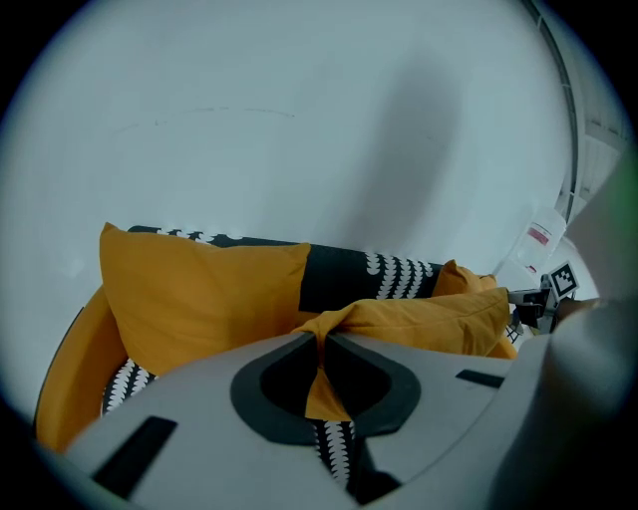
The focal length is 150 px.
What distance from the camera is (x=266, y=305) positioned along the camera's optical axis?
0.768ft

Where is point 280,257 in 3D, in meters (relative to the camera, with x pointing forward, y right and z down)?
(0.256, -0.064, 0.003)

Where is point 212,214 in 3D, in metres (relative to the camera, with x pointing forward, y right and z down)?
(0.329, -0.263, -0.103)

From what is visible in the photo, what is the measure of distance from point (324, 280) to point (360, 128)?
0.374 metres

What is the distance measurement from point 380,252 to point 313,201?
27.2cm

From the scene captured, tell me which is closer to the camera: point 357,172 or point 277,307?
point 277,307

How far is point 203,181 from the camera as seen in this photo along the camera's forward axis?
281 millimetres

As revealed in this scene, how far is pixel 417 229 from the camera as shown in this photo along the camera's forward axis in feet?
1.430

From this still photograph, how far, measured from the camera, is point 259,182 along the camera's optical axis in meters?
0.309

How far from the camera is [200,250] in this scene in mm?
232

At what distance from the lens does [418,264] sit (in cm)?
49.2

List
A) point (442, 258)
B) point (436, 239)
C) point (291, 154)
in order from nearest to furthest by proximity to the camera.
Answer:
point (291, 154) < point (436, 239) < point (442, 258)

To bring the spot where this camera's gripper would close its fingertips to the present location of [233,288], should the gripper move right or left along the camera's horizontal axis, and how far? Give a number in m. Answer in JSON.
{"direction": "left", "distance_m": 0.140}

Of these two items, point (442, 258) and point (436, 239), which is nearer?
point (436, 239)

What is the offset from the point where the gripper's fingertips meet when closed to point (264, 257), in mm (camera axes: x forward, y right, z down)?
(140, -98, -50)

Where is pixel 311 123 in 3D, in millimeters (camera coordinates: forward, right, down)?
(251, -12, -273)

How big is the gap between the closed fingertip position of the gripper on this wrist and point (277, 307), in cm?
15.8

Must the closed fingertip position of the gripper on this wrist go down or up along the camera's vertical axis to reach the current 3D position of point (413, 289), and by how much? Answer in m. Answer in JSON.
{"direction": "down", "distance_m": 0.069}

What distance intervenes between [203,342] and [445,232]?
75.1 centimetres

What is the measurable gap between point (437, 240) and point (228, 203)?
0.677 metres

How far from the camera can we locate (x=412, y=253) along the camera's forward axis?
1.613 feet

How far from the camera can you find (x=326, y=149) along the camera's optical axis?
287mm

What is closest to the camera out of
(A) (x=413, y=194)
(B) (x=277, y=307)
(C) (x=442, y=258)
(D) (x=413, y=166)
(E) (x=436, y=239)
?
(B) (x=277, y=307)

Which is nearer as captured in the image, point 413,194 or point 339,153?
point 339,153

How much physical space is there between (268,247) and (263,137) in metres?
0.230

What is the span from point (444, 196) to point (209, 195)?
660mm

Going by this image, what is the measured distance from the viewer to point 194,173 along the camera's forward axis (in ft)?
0.873
